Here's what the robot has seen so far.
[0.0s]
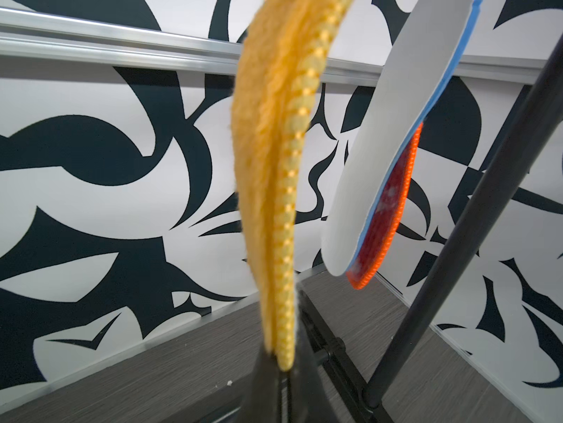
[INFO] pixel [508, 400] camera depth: 39.5 cm.
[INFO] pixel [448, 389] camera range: 39.9 cm.
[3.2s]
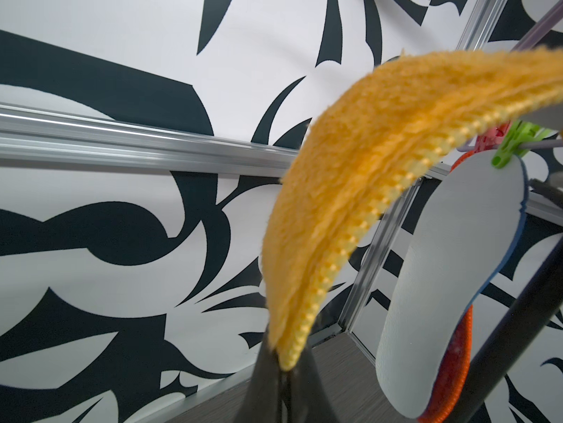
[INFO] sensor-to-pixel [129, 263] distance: 27.7 cm.
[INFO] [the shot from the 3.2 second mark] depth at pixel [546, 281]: 18.7 cm.
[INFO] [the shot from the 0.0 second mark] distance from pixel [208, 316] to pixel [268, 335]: 44.5 cm.
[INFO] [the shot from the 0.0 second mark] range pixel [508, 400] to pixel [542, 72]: 49.1 cm.
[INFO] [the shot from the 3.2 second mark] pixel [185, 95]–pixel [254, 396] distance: 24.4 cm.
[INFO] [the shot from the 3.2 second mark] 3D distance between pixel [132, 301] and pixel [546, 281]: 41.5 cm.
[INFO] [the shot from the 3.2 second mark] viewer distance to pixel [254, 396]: 6.2 cm.
